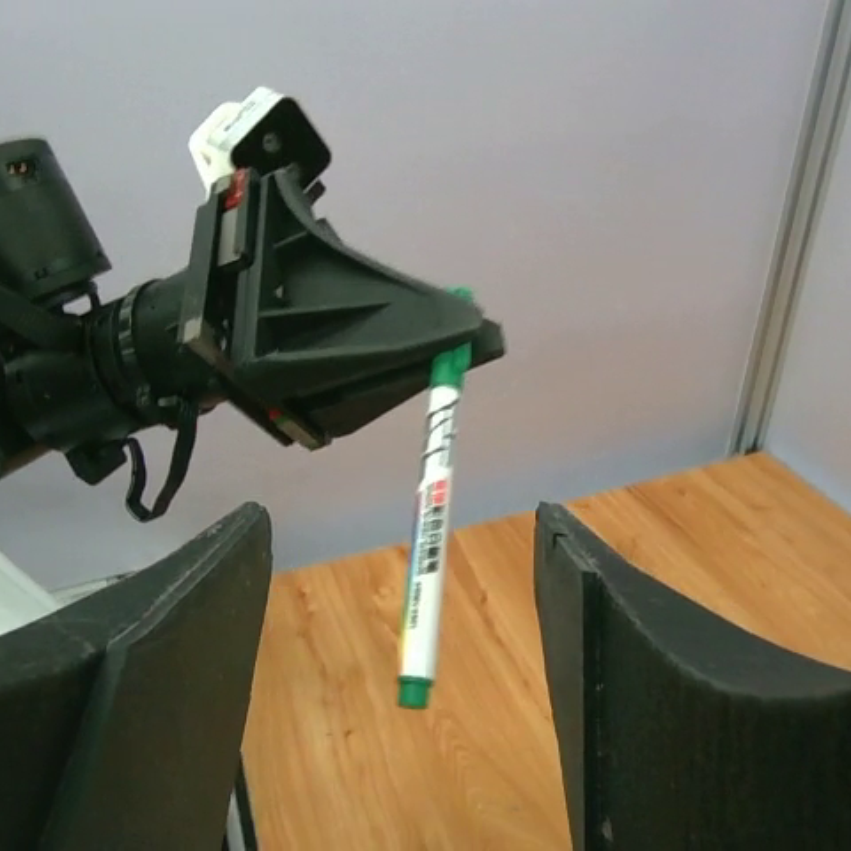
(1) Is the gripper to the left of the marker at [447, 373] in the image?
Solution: yes
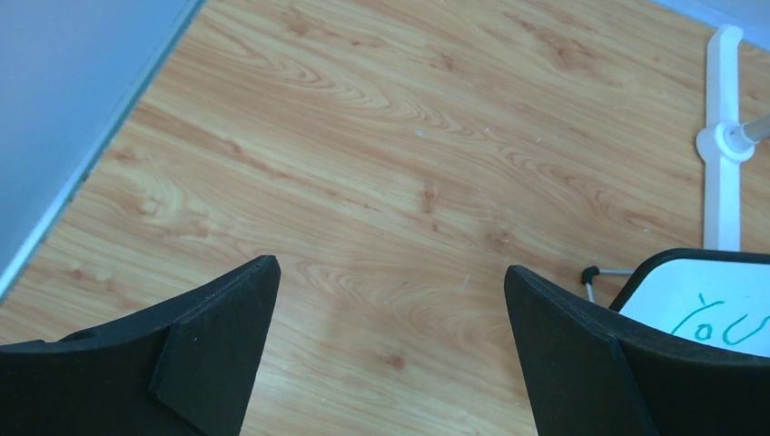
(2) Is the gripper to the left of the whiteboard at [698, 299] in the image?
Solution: yes
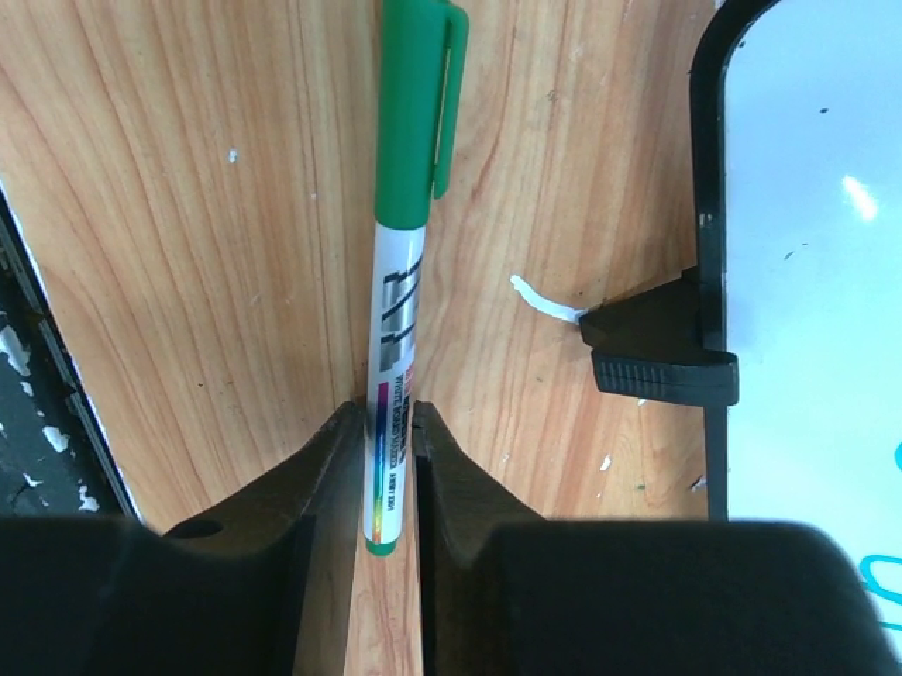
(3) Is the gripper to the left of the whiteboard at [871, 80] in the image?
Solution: yes
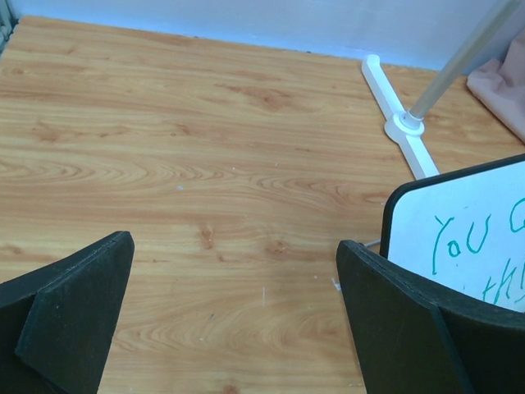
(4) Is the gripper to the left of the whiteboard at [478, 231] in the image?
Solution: yes
